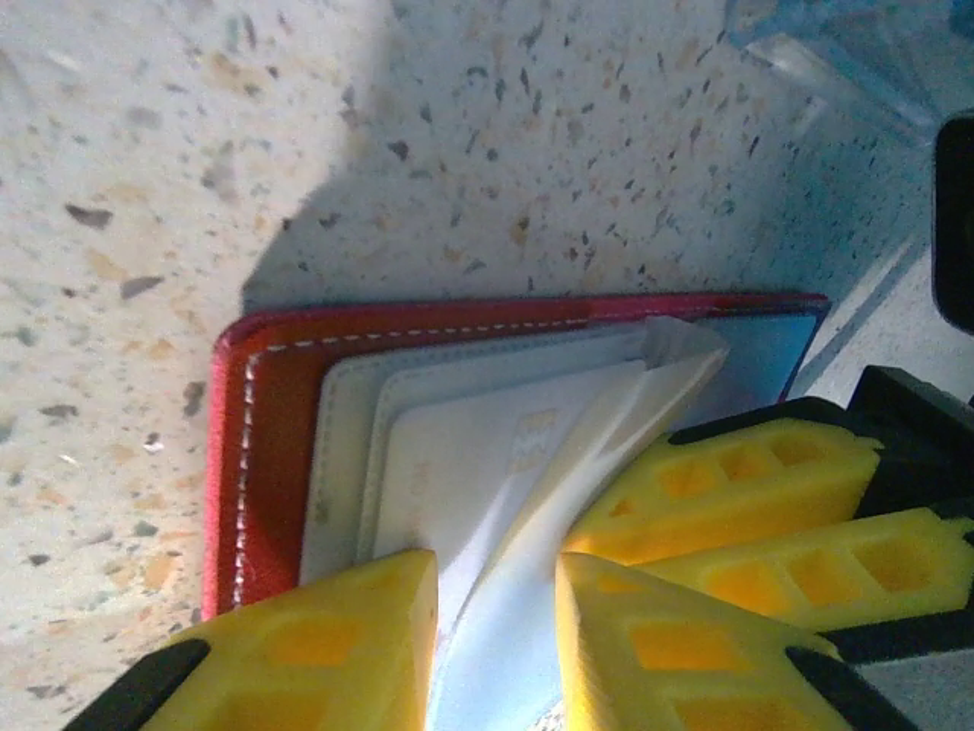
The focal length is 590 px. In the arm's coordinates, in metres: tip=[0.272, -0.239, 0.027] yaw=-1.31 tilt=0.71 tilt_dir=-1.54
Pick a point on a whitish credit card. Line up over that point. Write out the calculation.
Whitish credit card: pixel (474, 465)
Spot straight below the gripper: (464, 550)
Error right in the picture ≈ 0.003 m
Error up in the picture ≈ 0.017 m
Picture right, in the arm's axes = (cos(yaw), sin(yaw)) = (cos(-1.31), sin(-1.31)) = (0.258, -0.966)
Picture up, in the arm's axes = (-sin(yaw), cos(yaw)) = (0.966, 0.258)
Move = error right * picture right + error up * picture up = 0.003 * (0.258, -0.966) + 0.017 * (0.966, 0.258) = (0.017, 0.001) m
Goal = tip + move = (0.272, -0.239) + (0.017, 0.001) = (0.289, -0.238) m
Length of the move = sqrt(0.017^2 + 0.001^2) = 0.017 m
Lined up to begin with (within 0.02 m)? 0.017 < 0.02, so yes
